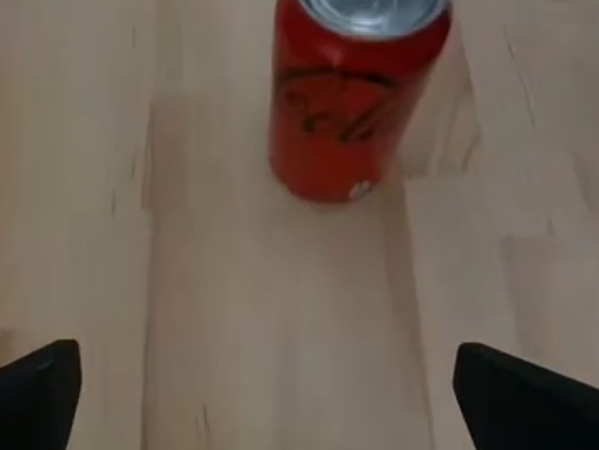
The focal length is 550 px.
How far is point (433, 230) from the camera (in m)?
0.291
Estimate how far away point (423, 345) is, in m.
0.272
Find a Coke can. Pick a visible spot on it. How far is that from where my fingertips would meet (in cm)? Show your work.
Where the fingertips would meet: pixel (273, 370), depth ≈ 11.0 cm
Coke can: pixel (363, 17), depth ≈ 18.6 cm
Forward = object depth - fingertip depth = 18.6 - 11.0 = 7.6 cm
Right of the fingertips ≈ 3.8 cm
Down from the fingertips ≈ -10.8 cm
Total distance = √(forward² + right² + down²) = √(7.6² + 3.8² + (-10.8)²) = 13.7 cm
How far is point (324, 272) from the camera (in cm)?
28.6
